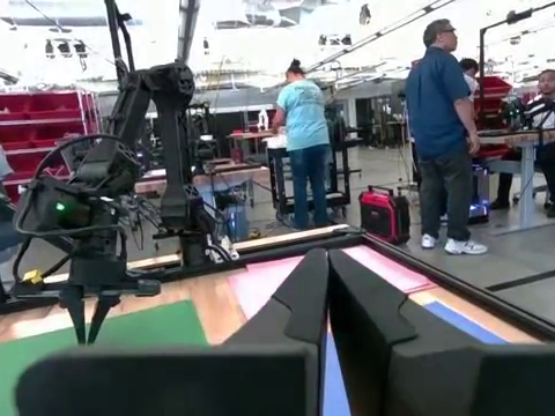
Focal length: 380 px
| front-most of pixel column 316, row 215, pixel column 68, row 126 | pixel column 316, row 215 |
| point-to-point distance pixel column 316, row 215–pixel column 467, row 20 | 3.1 m |
